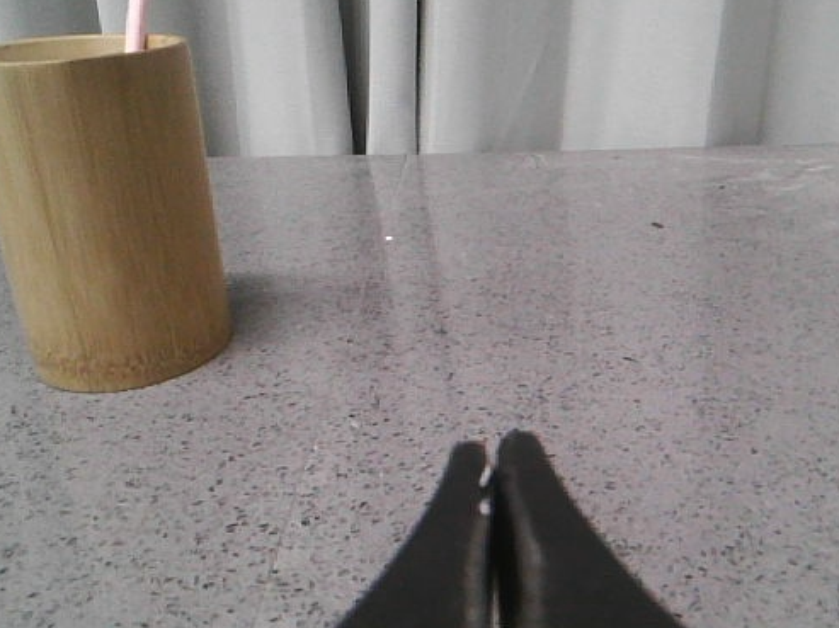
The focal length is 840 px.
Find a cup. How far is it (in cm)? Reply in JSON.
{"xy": [84, 128], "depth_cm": 29.1}
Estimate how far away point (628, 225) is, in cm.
50.6
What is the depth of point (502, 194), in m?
0.568
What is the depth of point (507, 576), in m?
0.088
